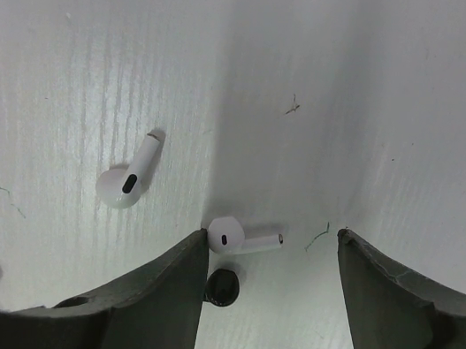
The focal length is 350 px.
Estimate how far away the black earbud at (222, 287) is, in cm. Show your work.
Real span: about 1.6 cm
Edge pixels: (218, 305), (227, 269)
Span in the image = sqrt((227 - 218)^2 + (305 - 269)^2) = 37 px
Depth = focal length * real span / span in the image = 350 * 1.6 / 37 = 15.1 cm
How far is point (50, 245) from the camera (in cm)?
14.7
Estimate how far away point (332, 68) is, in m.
0.130
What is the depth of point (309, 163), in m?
0.143
